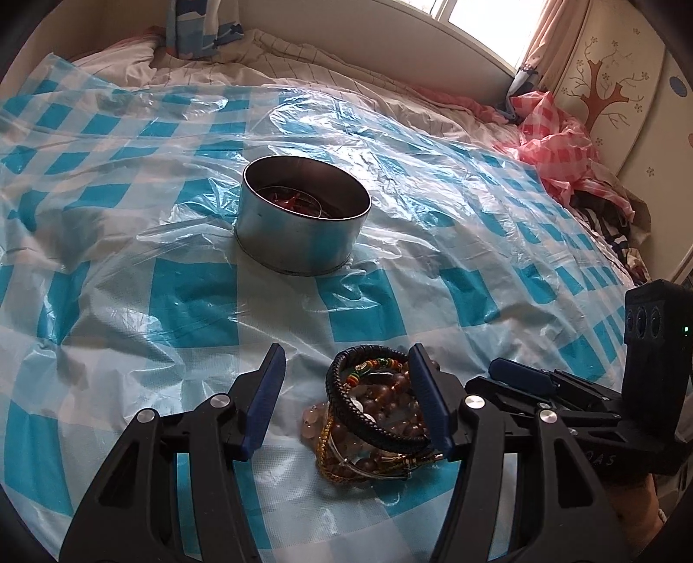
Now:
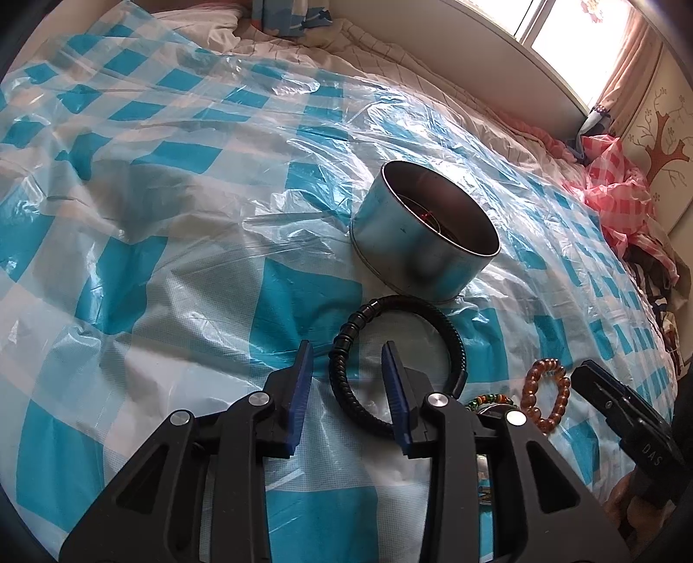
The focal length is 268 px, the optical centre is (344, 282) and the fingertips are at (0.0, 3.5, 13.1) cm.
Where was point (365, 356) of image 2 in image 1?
[243, 324]
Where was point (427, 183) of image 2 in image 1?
[302, 169]
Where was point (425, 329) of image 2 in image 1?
[300, 297]
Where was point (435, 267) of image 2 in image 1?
[302, 241]
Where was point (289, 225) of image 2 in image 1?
[176, 231]
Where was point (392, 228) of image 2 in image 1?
[253, 216]
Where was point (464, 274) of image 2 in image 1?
[338, 243]
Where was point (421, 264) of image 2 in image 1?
[286, 241]
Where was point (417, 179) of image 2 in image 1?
[294, 168]
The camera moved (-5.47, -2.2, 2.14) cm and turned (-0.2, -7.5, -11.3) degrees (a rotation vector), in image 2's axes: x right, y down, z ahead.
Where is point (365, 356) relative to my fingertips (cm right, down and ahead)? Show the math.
Same point in image 1: (243, 324)
Lens distortion: too large to triangulate
Depth ~ 12.6 cm
Right of the camera = (x - centre x) * depth / focal length = (365 - 344) * 12.6 / 268 = 1.0 cm
Down from the camera = (y - centre y) * depth / focal length = (356 - 282) * 12.6 / 268 = 3.5 cm
Offset = (right, down, depth) - fingertips = (1.0, 3.5, 12.6) - (0.0, 3.5, 13.1) = (1.0, 0.0, -0.5) cm
Would closing now pinch that exact spot? yes
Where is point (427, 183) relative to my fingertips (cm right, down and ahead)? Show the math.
Same point in image 1: (302, 169)
Lens distortion: too large to triangulate
Depth ~ 19.8 cm
Right of the camera ~ 6.7 cm
Down from the camera ~ -8.0 cm
Offset = (right, down, depth) - fingertips = (6.7, -8.0, 19.8) - (0.0, 3.5, 13.1) = (6.7, -11.5, 6.7) cm
Would closing now pinch that exact spot? no
